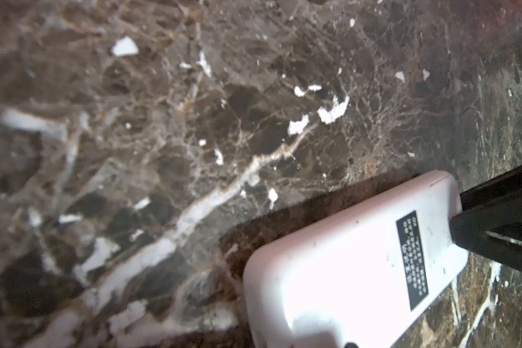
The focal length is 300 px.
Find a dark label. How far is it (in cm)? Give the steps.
Pixel: (407, 223)
Endpoints: (406, 215), (420, 301)
Span in pixels = √((420 - 406)² + (301 - 215)²) = 87 px
True span ≈ 3.6 cm
Distance = focal length × true span / span in pixels = 300 × 3.6 / 87 = 12.4 cm
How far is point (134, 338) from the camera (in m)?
0.078
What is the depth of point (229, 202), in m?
0.097
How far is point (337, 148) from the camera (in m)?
0.129
